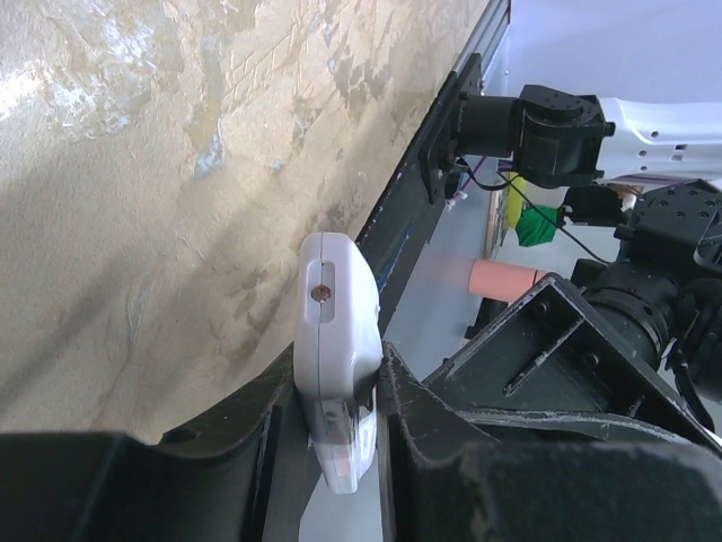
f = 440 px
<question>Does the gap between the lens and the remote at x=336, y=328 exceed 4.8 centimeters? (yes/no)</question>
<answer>yes</answer>
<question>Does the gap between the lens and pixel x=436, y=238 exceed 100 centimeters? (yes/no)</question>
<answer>no</answer>
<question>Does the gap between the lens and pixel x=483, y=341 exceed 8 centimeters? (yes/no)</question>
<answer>yes</answer>
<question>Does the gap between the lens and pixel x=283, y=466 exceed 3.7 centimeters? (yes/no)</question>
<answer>yes</answer>
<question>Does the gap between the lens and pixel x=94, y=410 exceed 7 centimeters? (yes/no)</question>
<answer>yes</answer>
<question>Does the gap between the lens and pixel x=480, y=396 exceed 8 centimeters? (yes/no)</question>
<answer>yes</answer>
